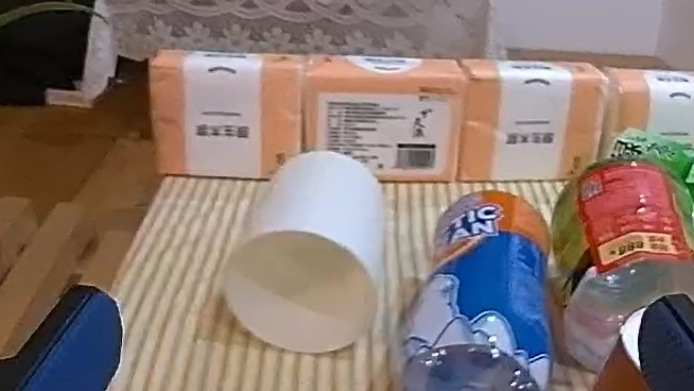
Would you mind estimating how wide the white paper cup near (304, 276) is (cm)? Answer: 7
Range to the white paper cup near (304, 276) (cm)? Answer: 30
